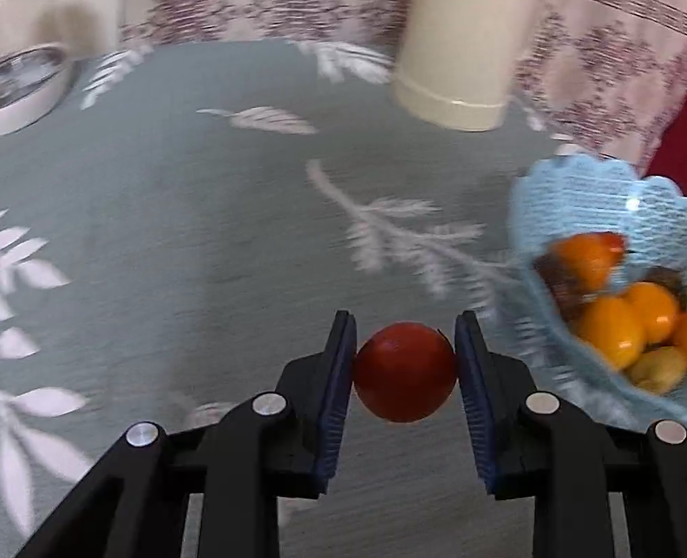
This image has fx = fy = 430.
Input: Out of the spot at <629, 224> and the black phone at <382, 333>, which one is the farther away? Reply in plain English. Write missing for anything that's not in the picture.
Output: missing
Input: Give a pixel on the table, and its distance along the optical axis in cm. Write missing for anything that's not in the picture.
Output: <163, 250>, 24.5 cm
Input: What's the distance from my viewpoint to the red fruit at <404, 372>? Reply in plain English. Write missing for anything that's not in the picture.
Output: Its depth is about 11.1 cm.
